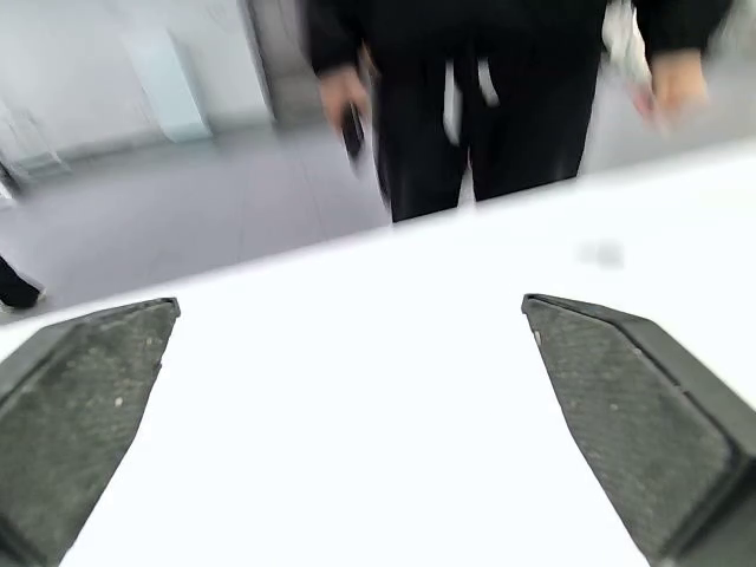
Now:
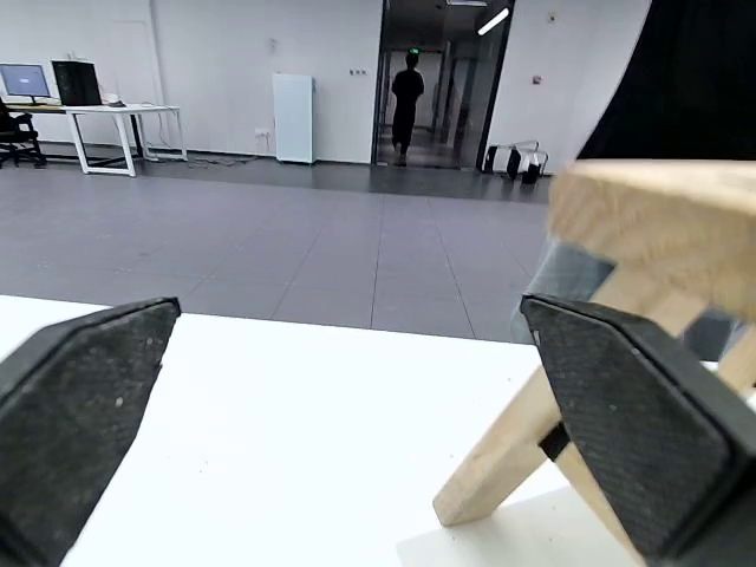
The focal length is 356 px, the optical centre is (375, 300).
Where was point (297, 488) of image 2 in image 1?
[379, 379]
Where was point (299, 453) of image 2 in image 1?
[366, 357]
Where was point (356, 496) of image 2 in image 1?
[427, 367]
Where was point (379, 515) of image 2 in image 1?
[452, 371]
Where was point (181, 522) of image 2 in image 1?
[305, 432]
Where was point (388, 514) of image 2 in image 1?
[457, 369]
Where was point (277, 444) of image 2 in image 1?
[344, 359]
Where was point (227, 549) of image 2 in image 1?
[353, 433]
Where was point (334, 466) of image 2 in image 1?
[399, 355]
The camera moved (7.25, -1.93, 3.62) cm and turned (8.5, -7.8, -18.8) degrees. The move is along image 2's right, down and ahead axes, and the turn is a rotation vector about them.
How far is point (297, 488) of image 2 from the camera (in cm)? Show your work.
Same point in image 1: (379, 379)
Lens distortion: small
Without the rotation = (379, 379) rotated by (-8.5, 7.8, 18.8) degrees = (392, 441)
Disparity in x = 392 − 297 = 95 px
Pixels from centre = 392 − 375 = 17 px
Depth = (focal length × move right − pixels from centre × move ahead) / disparity = (356 × 7.25 − 17 × 3.62) / 95 = (2581 − 61.54) / 95 = 2519.46 / 95 = 26.5 cm
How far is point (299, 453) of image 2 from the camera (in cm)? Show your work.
Same point in image 1: (366, 357)
Lens distortion: small
Without the rotation = (366, 357) rotated by (-8.5, 7.8, 18.8) degrees = (387, 414)
Disparity in x = 387 − 299 = 88 px
Pixels from centre = 387 − 375 = 12 px
Depth = (focal length × move right − pixels from centre × move ahead) / disparity = (356 × 7.25 − 12 × 3.62) / 88 = (2581 − 43.44) / 88 = 2537.56 / 88 = 28.8 cm
